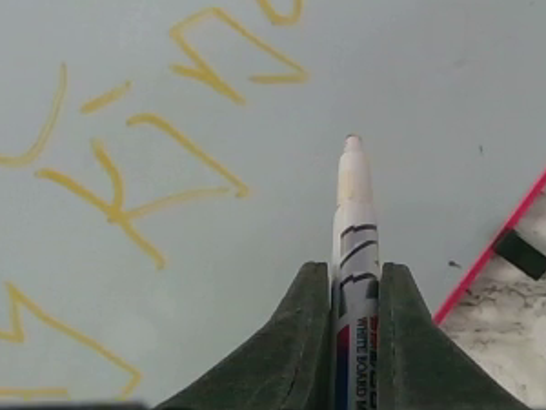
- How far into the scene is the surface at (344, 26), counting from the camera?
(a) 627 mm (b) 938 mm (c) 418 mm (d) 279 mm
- (d)
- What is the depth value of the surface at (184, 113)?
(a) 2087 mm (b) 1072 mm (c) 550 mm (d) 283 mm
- (d)
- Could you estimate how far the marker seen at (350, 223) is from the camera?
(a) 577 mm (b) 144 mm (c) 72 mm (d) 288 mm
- (b)
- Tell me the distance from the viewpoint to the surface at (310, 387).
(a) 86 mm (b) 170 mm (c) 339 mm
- (a)
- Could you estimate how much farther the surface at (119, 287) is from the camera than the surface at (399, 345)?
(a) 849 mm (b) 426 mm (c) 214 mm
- (c)
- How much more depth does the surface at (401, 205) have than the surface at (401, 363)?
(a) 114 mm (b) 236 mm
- (b)
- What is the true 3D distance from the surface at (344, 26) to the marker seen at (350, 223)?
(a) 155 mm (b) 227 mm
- (a)
